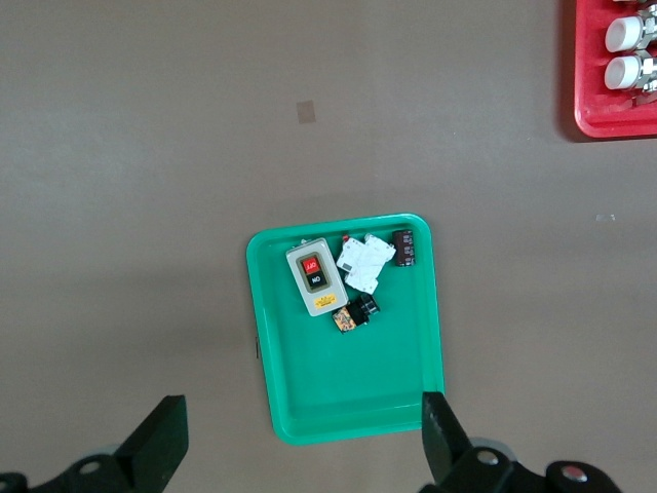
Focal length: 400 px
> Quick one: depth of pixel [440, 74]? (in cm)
About 55.9 centimetres.
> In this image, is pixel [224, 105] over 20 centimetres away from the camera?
Yes.
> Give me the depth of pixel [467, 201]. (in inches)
About 23.1 inches.
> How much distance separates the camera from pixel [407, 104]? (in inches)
About 22.2 inches.
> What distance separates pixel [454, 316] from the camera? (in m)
About 0.612 metres.
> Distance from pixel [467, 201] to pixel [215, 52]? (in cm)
About 41.6 centimetres.
